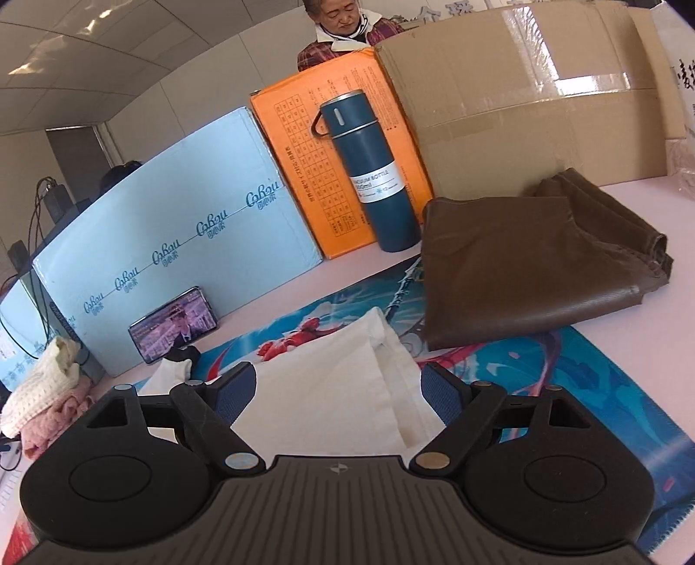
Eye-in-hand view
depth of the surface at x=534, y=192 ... 385 mm.
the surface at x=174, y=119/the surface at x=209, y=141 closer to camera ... The surface at x=209, y=141.
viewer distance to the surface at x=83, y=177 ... 2730 mm.
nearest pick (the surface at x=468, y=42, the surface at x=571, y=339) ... The surface at x=571, y=339.
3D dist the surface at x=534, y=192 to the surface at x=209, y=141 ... 472 mm.
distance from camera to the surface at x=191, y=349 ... 408 mm.
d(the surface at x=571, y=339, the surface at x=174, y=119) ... 4452 mm.
